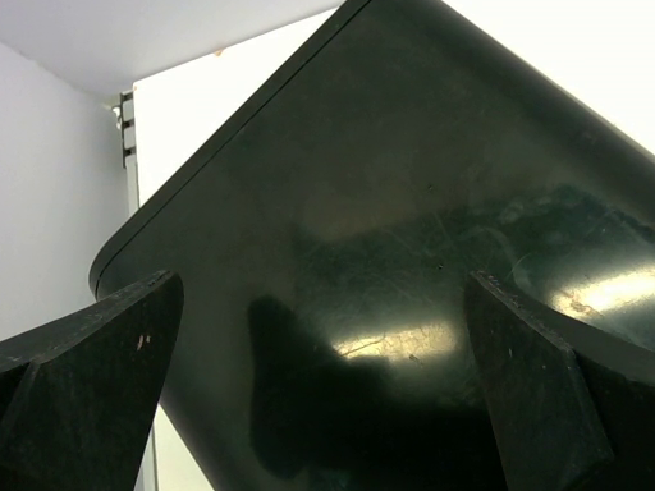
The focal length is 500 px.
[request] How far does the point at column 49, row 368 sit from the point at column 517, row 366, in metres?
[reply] ~0.092 metres.
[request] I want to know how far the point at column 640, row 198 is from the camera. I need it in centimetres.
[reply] ~14.1 centimetres.
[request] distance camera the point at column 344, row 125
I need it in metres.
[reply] ~0.176 metres.
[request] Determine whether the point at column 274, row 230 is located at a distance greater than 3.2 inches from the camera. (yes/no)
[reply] Yes.
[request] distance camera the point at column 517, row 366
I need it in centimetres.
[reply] ~10.8 centimetres.
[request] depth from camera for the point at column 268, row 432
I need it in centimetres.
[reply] ~16.4 centimetres.
